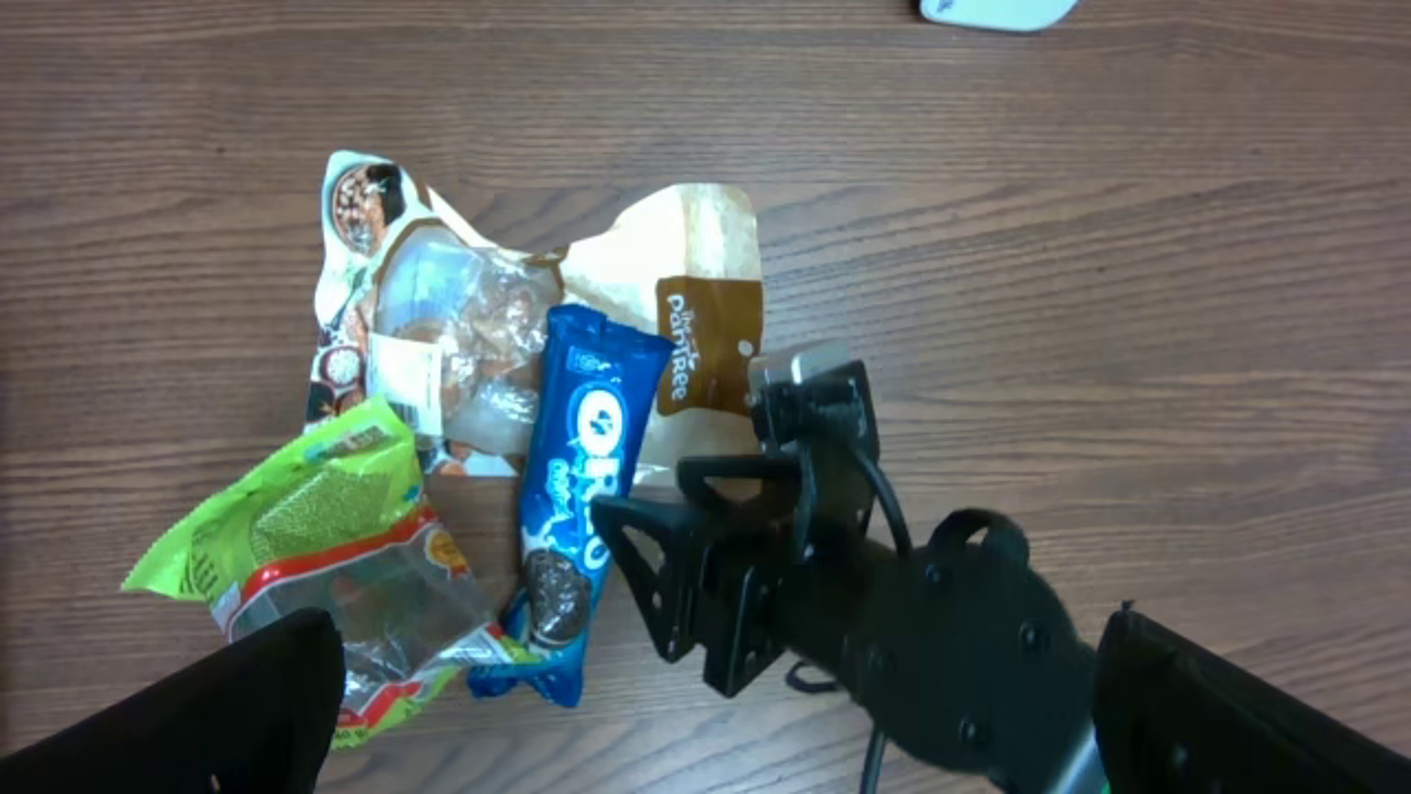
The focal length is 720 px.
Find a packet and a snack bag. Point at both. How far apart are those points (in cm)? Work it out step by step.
Packet: pixel (605, 360), depth: about 32.8 cm
Snack bag: pixel (320, 537), depth: about 31.0 cm
Offset in the image plane: about 14.4 cm
Depth offset = 32.8 - 31.0 = 1.8 cm
Total distance = sqrt(offset in the image plane^2 + depth offset^2) = sqrt(14.4^2 + 1.8^2) = 14.5 cm
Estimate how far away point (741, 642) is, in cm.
26.5
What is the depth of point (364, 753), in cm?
35.6
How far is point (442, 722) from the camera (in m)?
0.362
